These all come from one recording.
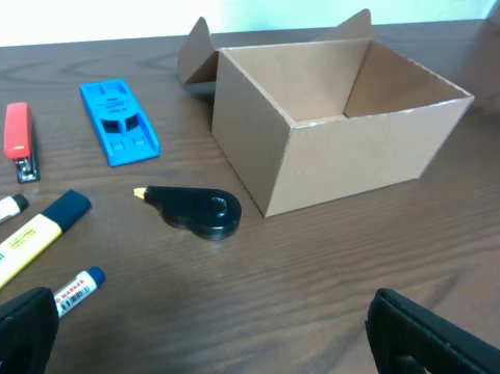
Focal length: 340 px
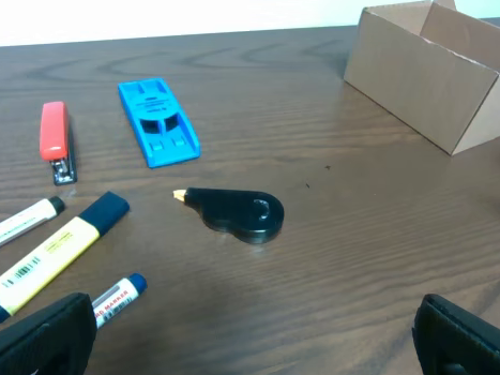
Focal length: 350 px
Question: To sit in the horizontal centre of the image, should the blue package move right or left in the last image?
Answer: right

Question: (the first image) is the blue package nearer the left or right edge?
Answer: left

